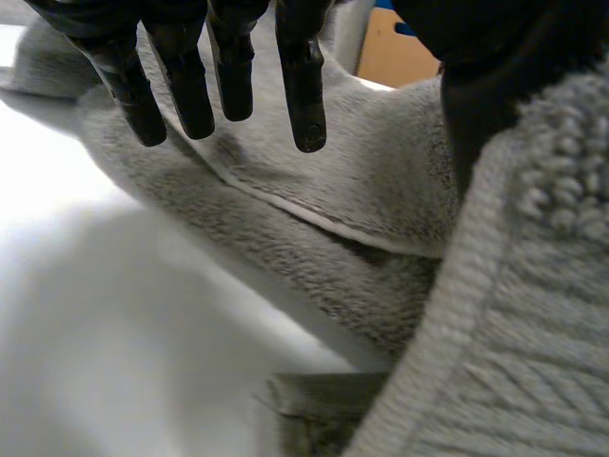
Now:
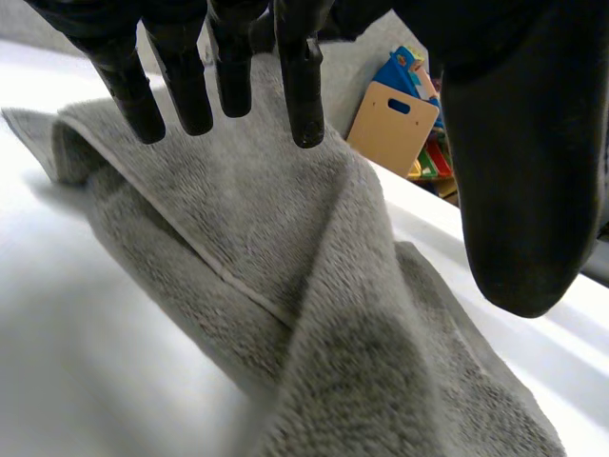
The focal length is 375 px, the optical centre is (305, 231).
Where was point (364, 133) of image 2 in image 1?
[374, 65]
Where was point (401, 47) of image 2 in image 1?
out of view
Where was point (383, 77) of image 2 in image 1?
[385, 2]
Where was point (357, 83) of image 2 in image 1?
[358, 14]
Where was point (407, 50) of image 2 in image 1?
out of view
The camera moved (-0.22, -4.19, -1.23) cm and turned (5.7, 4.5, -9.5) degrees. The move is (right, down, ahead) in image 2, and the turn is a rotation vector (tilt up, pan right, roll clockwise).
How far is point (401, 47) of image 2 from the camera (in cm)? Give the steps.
In image 1: out of view, so can't triangulate
Estimated depth ≈ 131.0 cm
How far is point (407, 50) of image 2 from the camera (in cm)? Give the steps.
In image 1: out of view, so can't triangulate
Estimated depth ≈ 129.0 cm
